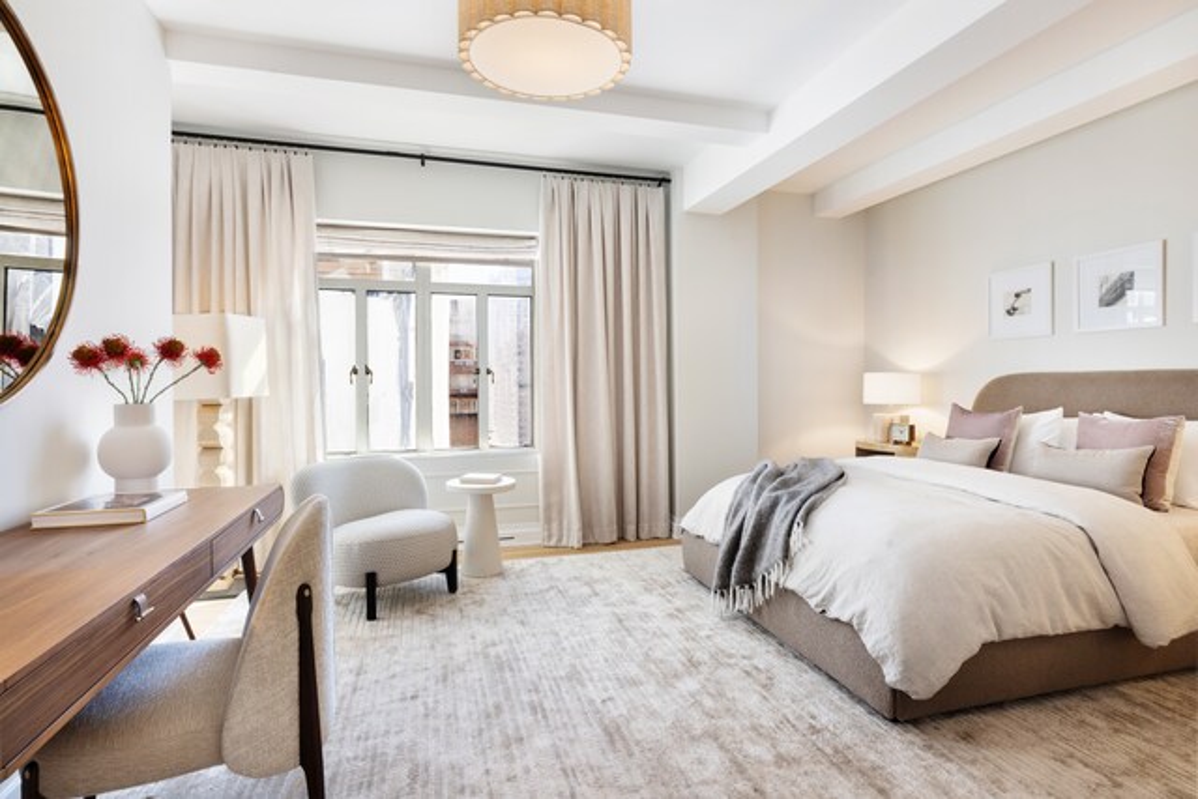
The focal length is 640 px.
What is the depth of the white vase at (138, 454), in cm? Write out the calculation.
Edge pixels: (133, 403), (133, 493)
Actual size: about 27.1 cm
Apparent size = 493 - 403 = 90 px
Distance = focal length * actual size / apparent size = 640 * 27.1 / 90 = 192.7 cm
